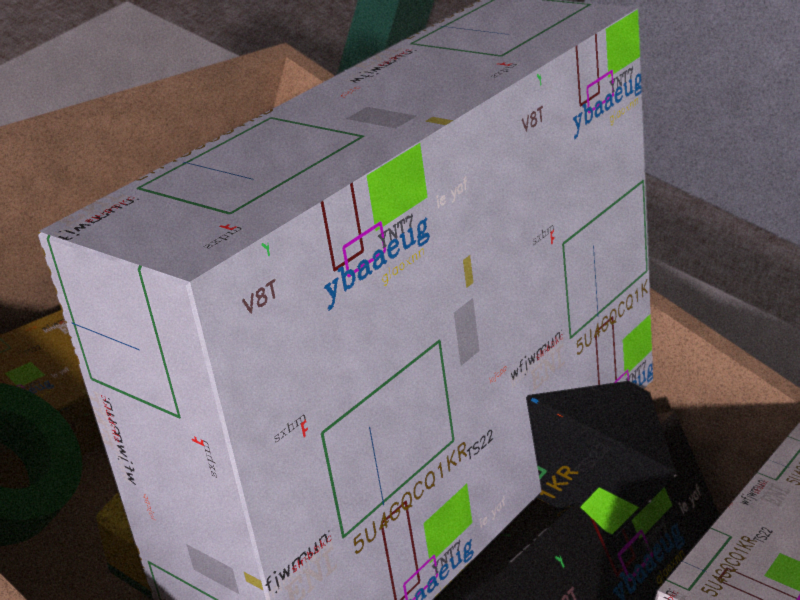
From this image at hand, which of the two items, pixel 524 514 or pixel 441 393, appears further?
pixel 524 514

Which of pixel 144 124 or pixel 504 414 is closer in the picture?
pixel 504 414

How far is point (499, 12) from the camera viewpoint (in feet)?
1.39

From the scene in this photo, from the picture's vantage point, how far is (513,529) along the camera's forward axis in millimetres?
437

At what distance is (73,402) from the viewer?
0.48 m

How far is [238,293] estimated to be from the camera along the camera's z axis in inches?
11.64

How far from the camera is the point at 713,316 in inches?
29.00

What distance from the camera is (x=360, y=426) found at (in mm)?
344

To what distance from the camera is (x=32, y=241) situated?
0.51 m

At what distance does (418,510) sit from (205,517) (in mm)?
73

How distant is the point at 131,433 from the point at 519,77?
0.15 m

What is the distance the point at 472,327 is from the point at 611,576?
12.2cm

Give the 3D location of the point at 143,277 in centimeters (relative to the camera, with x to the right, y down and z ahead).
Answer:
(-6.1, -0.5, 29.4)

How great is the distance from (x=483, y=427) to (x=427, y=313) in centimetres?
5.5

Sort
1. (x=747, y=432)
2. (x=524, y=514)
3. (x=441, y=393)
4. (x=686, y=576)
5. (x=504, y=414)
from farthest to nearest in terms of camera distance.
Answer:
(x=747, y=432), (x=524, y=514), (x=504, y=414), (x=441, y=393), (x=686, y=576)

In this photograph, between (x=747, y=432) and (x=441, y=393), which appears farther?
(x=747, y=432)

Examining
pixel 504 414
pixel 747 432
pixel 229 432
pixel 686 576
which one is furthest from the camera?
pixel 747 432

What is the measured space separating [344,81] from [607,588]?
0.20 metres

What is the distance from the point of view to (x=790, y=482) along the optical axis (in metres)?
0.41

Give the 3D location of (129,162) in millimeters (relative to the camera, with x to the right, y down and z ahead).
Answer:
(-116, -59, 533)

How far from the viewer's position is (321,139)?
0.35 m

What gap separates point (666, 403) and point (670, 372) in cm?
1.5

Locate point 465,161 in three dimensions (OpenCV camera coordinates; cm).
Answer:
(1.9, -3.9, 35.3)
